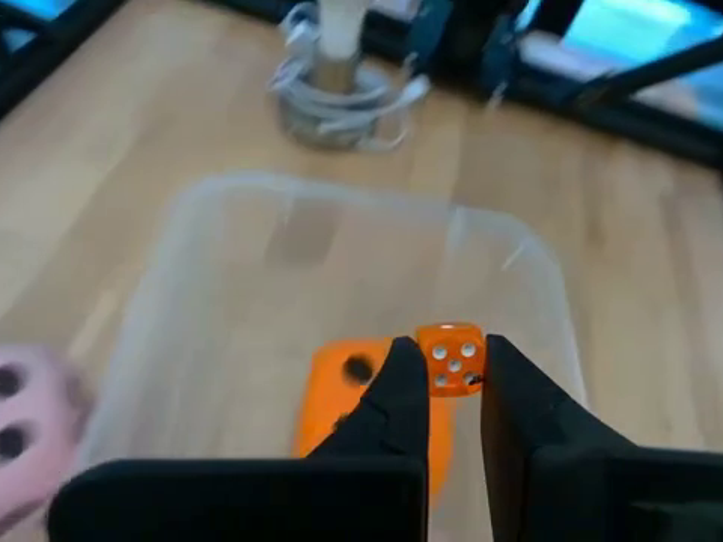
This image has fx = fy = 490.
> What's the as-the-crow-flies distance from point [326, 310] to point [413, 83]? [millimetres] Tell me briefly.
As the crow flies, point [326, 310] to point [413, 83] is 293 mm.
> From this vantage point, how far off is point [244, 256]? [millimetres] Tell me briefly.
The distance between the lens and point [244, 256] is 384 mm.
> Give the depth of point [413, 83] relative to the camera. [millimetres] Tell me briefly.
Point [413, 83] lies at roughly 527 mm from the camera.
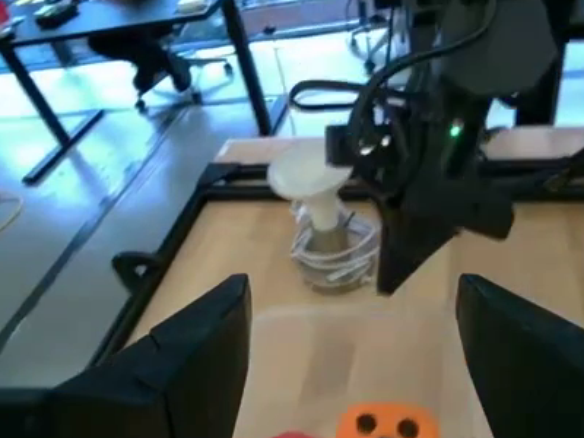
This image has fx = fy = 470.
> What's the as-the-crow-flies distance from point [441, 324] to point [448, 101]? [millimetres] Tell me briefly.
As the crow flies, point [441, 324] to point [448, 101] is 285 mm.
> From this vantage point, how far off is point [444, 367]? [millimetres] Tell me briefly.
The distance between the lens and point [444, 367] is 485 mm.
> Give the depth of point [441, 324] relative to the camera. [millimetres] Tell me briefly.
Point [441, 324] lies at roughly 523 mm from the camera.
